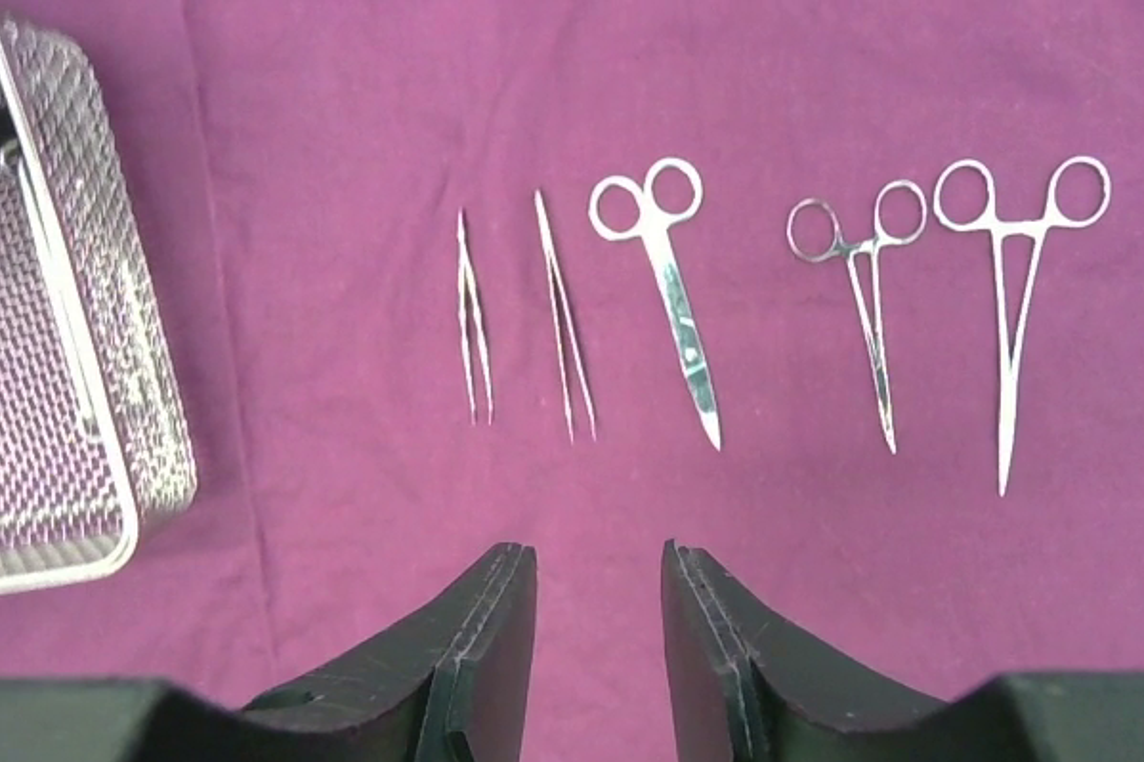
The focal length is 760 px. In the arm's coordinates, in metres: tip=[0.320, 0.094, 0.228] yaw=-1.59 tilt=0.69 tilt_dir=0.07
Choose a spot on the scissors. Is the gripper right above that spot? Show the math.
Scissors: at (988, 220)
Going straight down, the gripper lands at: (623, 413)
Error right in the image ≈ 0.167 m
Error up in the image ≈ 0.091 m
Image right, in the arm's axes = (cos(yaw), sin(yaw)) = (cos(-1.59), sin(-1.59)) = (-0.019, -1.000)
Image up, in the arm's axes = (-sin(yaw), cos(yaw)) = (1.000, -0.019)
Move = error right * image right + error up * image up = 0.167 * (-0.019, -1.000) + 0.091 * (1.000, -0.019) = (0.088, -0.169) m
New position = tip + move = (0.320, 0.094) + (0.088, -0.169) = (0.408, -0.075) m
Length of the move = sqrt(0.088^2 + (-0.169)^2) = 0.191 m
Lined up (within 0.02 m)? 0.191 >= 0.02, so no
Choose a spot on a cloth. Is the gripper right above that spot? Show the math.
Cloth: at (308, 142)
Going straight down, the gripper lands at: (623, 413)
Error right in the image ≈ -0.149 m
Error up in the image ≈ 0.127 m
Image right, in the arm's axes = (cos(yaw), sin(yaw)) = (cos(-1.59), sin(-1.59)) = (-0.019, -1.000)
Image up, in the arm's axes = (-sin(yaw), cos(yaw)) = (1.000, -0.019)
Move = error right * image right + error up * image up = -0.149 * (-0.019, -1.000) + 0.127 * (1.000, -0.019) = (0.130, 0.147) m
New position = tip + move = (0.320, 0.094) + (0.130, 0.147) = (0.450, 0.241) m
Length of the move = sqrt(0.130^2 + 0.147^2) = 0.196 m
Lined up (within 0.02 m)? 0.196 >= 0.02, so no
